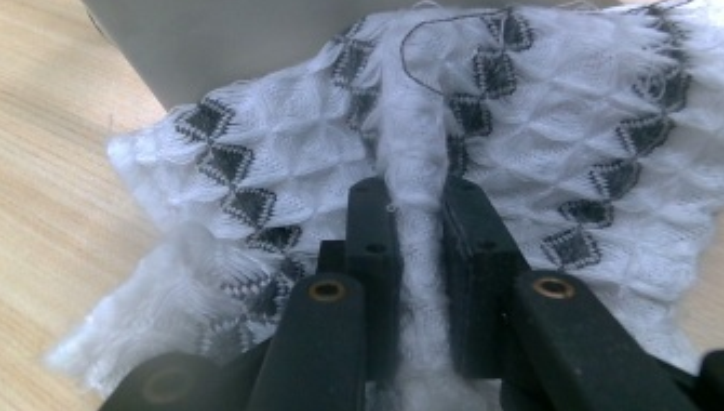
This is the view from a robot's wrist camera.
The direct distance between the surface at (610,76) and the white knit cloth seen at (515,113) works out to 0.8 inches.
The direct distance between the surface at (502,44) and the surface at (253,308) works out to 2.9 inches.
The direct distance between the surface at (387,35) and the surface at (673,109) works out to 2.3 inches.
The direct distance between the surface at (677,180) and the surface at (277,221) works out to 3.2 inches.
